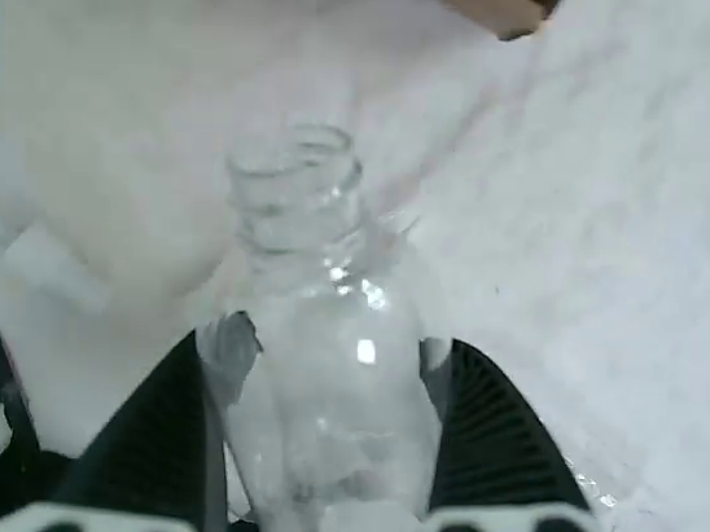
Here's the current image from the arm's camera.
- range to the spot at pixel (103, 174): 8.6 inches
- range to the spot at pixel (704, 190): 8.4 inches
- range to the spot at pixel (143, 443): 3.7 inches
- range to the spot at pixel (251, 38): 7.9 inches
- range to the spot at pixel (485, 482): 3.5 inches
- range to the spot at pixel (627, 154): 8.2 inches
